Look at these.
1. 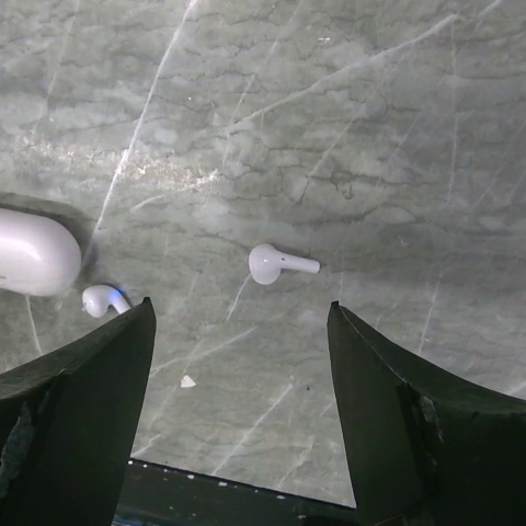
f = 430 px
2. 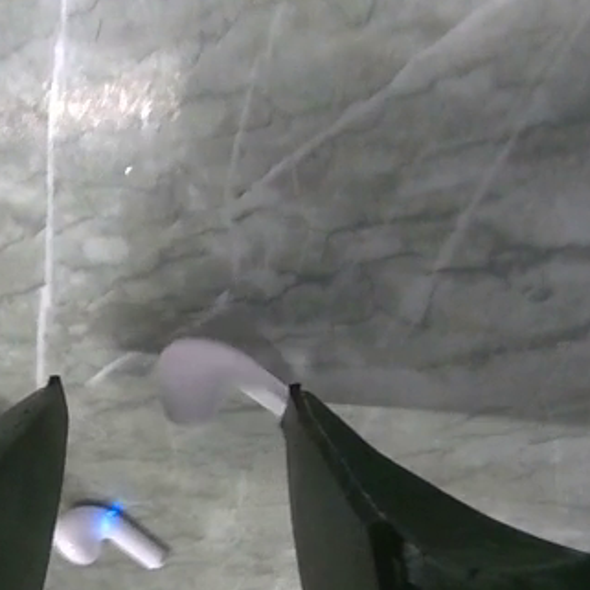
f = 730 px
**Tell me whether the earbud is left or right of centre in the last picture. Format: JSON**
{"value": "left"}

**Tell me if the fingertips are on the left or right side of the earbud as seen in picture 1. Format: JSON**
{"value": "right"}

